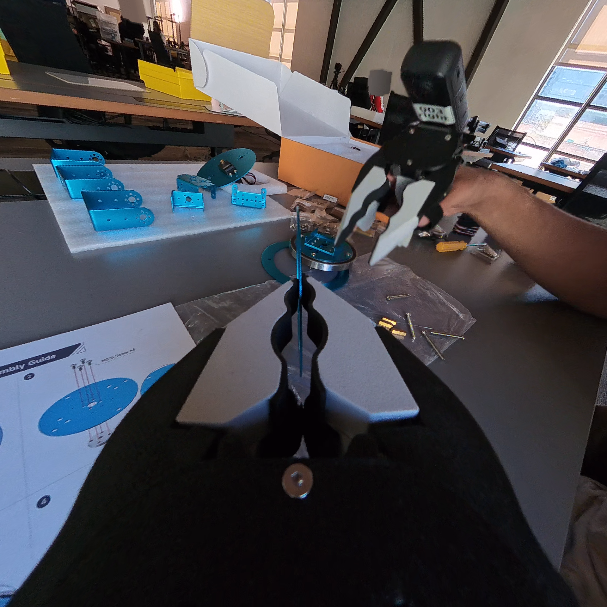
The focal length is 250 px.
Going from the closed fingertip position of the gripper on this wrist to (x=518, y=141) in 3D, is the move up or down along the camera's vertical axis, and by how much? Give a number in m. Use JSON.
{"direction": "up", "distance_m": 2.305}

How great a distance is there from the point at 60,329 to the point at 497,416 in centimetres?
36.7

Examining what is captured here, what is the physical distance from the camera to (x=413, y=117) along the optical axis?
198.2 cm

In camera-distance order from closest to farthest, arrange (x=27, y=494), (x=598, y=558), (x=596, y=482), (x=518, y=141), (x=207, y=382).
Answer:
1. (x=207, y=382)
2. (x=27, y=494)
3. (x=598, y=558)
4. (x=596, y=482)
5. (x=518, y=141)

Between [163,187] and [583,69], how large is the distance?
6821 mm

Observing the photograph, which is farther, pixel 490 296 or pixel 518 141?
pixel 518 141

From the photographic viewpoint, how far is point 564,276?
0.345 metres

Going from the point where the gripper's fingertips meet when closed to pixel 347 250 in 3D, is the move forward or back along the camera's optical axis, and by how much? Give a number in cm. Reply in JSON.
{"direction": "forward", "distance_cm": 19.8}

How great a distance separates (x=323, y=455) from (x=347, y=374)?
12.0 cm

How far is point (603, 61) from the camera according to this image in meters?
3.858

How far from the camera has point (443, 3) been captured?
4.733 metres

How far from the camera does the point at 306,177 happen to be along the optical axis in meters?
0.557

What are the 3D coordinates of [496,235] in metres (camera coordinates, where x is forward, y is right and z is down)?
(0.349, 0.264, -0.093)

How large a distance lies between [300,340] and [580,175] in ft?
13.218

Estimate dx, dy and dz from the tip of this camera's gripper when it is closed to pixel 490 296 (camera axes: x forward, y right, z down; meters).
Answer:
(0.219, 0.274, 0.004)

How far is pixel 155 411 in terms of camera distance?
6.6 centimetres

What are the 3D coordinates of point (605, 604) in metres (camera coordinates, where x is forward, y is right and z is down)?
(0.228, 0.270, 0.269)

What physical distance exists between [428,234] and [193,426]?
1.712 ft

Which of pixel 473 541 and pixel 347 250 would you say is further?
pixel 347 250

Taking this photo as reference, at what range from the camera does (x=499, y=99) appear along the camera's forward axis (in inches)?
185.46

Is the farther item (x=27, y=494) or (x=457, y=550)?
(x=27, y=494)

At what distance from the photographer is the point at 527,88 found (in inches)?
174.80

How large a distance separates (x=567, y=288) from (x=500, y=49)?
6.817 m

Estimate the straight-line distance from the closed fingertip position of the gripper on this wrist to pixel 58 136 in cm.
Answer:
124.5

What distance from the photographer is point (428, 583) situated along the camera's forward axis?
1.51 inches

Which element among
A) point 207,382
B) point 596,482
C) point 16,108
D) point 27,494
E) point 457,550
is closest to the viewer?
point 457,550

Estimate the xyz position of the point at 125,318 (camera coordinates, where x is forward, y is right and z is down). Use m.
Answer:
(0.222, -0.155, 0.013)
